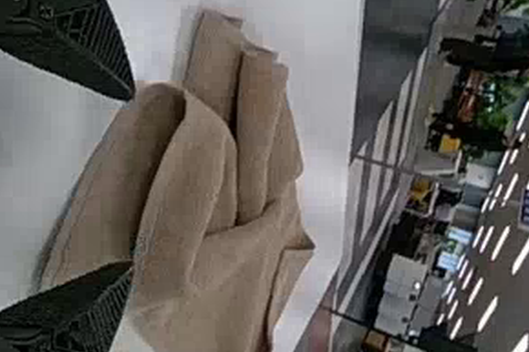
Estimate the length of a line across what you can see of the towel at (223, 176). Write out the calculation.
Real size ≈ 26.0 cm
Opposite edges: (142, 340), (280, 64)
Apparent size = √((280 - 142)² + (340 - 64)²) = 309 px
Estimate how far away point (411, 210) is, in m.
8.85
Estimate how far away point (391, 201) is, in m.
7.42
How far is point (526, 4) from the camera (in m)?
7.53
